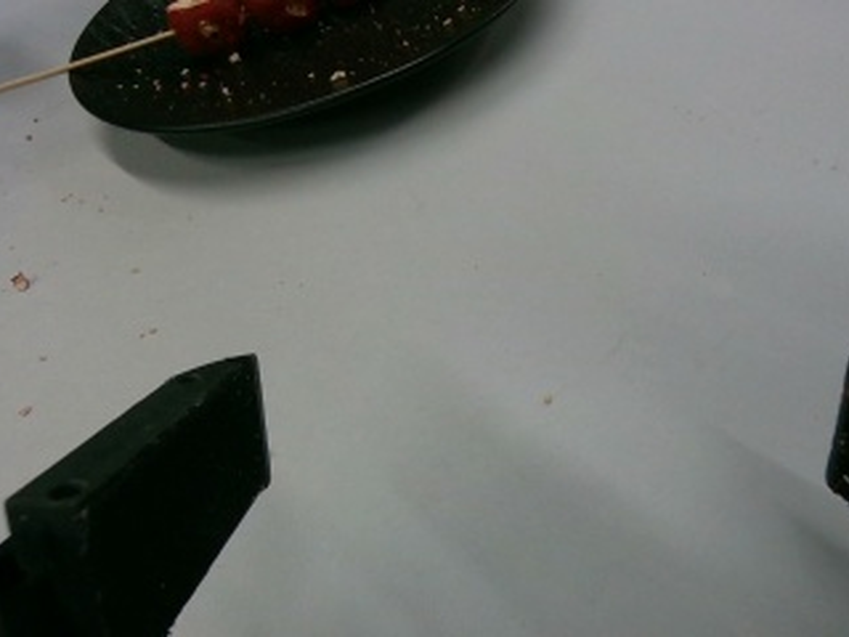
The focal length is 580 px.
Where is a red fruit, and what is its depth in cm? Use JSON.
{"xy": [195, 27], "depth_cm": 23.0}
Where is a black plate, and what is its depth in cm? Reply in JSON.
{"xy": [155, 91], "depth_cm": 22.0}
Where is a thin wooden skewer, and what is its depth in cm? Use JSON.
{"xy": [107, 54], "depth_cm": 23.5}
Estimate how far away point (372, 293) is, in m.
0.161
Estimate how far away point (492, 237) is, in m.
0.165
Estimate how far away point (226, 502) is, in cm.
7.7
